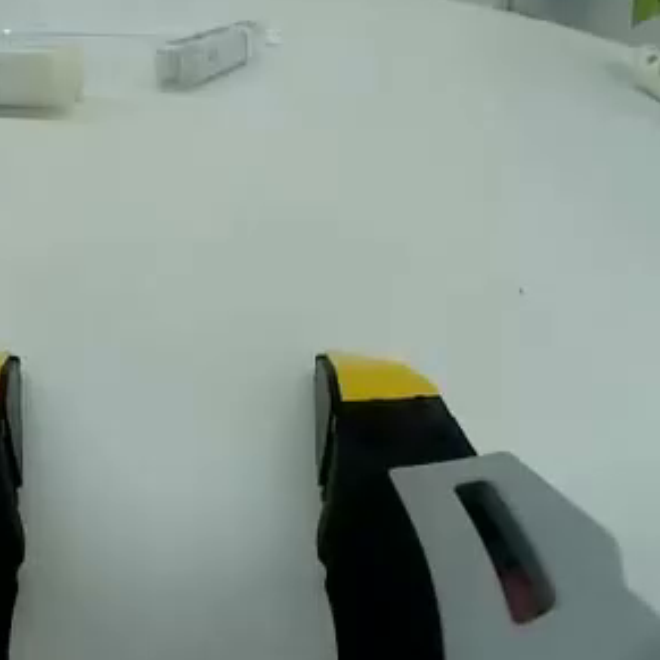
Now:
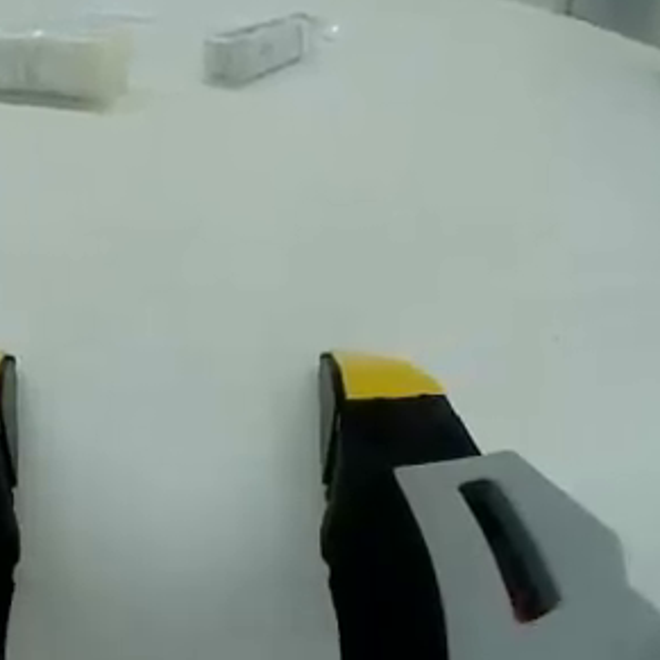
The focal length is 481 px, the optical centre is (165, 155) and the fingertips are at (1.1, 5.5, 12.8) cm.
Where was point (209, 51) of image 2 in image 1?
[161, 58]
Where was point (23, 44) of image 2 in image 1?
out of view
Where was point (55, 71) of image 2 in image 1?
[14, 83]
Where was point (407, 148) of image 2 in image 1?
[354, 148]
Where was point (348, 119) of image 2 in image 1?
[295, 122]
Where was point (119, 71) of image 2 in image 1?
[75, 81]
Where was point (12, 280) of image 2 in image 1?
out of view
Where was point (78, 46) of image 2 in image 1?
[36, 57]
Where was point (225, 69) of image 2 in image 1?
[177, 74]
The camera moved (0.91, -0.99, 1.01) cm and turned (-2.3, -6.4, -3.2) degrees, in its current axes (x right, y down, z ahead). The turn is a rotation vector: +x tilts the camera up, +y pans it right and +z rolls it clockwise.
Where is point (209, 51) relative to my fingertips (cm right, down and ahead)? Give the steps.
Match in image 1: (161, 58)
Lens distortion: too large to triangulate
Depth ≈ 32.7 cm
Right of the camera ≈ 3.0 cm
Down from the camera ≈ -7.3 cm
Offset = (right, down, depth) − fingertips = (3.0, -7.3, 32.7) − (1.1, 5.5, 12.8) = (1.9, -12.8, 19.9) cm
Is that point where the fingertips would close? no
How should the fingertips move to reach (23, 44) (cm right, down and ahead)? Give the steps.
Match in image 1: out of view, so can't triangulate
Depth ≈ 27.9 cm
Right of the camera ≈ -8.7 cm
Down from the camera ≈ -6.8 cm
Offset = (right, down, depth) − fingertips = (-8.7, -6.8, 27.9) − (1.1, 5.5, 12.8) = (-9.8, -12.3, 15.1) cm
Is that point where the fingertips would close? no
